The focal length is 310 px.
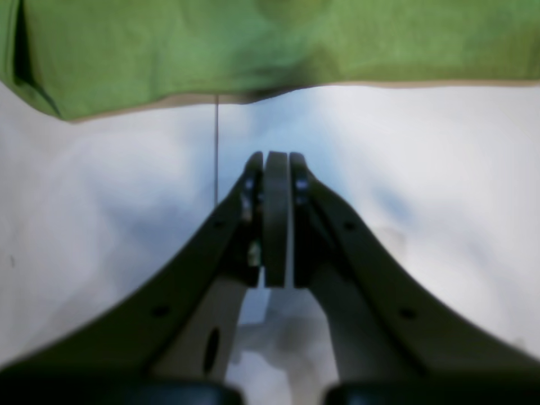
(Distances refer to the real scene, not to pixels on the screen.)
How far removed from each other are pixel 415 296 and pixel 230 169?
0.12 metres

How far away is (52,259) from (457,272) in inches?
9.21

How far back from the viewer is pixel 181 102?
0.17m

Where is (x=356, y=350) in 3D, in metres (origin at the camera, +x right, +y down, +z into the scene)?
(0.020, 0.034, 0.070)

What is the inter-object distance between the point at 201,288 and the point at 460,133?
5.32 inches

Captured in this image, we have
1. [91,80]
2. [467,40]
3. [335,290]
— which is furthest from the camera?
[91,80]

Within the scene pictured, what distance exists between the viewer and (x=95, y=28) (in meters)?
0.17

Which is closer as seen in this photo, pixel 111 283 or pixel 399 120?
pixel 399 120

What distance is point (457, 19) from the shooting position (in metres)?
0.13

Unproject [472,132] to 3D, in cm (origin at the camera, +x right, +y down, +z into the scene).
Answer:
(9.3, -3.2, 13.7)

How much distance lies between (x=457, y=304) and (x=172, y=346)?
14.2 centimetres

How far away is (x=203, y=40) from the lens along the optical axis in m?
0.16

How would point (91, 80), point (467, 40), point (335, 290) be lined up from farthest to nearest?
point (91, 80), point (467, 40), point (335, 290)

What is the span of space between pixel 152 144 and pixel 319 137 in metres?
0.09

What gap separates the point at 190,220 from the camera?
0.17 metres

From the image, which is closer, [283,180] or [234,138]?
[283,180]

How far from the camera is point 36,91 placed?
0.18 meters

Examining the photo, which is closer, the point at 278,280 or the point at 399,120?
the point at 278,280

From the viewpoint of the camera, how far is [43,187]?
0.20 meters

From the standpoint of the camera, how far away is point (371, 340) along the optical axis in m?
0.06

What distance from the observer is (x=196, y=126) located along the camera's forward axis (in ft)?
0.56

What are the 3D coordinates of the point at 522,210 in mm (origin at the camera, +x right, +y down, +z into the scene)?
(115, 3, 134)

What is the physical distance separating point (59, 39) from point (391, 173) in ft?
0.64
